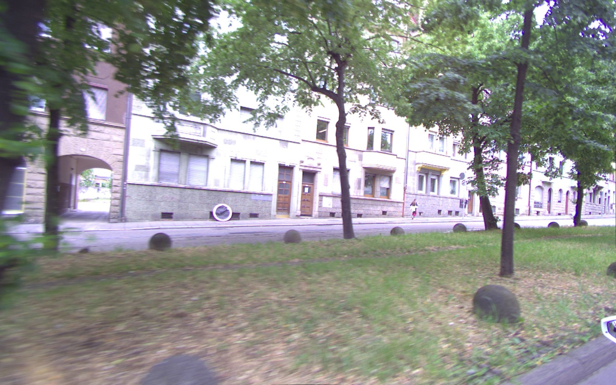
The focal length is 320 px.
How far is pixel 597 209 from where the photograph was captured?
40.2m

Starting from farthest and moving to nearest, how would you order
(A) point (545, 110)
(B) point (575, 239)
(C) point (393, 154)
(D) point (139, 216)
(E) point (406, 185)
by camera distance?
(E) point (406, 185) → (C) point (393, 154) → (D) point (139, 216) → (B) point (575, 239) → (A) point (545, 110)

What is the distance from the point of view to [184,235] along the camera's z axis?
415 inches

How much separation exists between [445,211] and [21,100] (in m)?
29.0

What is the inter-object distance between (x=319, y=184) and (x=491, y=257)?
49.0ft

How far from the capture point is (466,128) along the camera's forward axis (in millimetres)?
12250

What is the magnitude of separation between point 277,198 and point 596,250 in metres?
15.1

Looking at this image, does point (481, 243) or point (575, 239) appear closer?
point (481, 243)

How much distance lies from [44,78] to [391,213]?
77.8ft

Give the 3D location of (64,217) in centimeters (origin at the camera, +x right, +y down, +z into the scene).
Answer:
(-176, 15, 226)

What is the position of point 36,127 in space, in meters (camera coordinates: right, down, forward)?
(-1.68, -0.40, 1.94)

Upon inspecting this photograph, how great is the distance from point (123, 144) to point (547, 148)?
19.9 meters

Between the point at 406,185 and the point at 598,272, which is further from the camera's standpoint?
the point at 406,185

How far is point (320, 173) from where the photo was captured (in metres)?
21.0

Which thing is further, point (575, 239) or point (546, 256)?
point (575, 239)

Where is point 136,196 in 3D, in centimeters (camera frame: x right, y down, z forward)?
(-859, 10, 1565)

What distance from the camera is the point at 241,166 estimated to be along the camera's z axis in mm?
18473

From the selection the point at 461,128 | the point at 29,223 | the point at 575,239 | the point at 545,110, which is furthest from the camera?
the point at 461,128

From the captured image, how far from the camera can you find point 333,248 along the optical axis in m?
7.23

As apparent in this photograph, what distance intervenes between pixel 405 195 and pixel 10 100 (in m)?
24.9

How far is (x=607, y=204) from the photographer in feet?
157

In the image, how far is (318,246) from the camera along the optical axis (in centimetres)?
727

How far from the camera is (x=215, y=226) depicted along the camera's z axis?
1478 cm
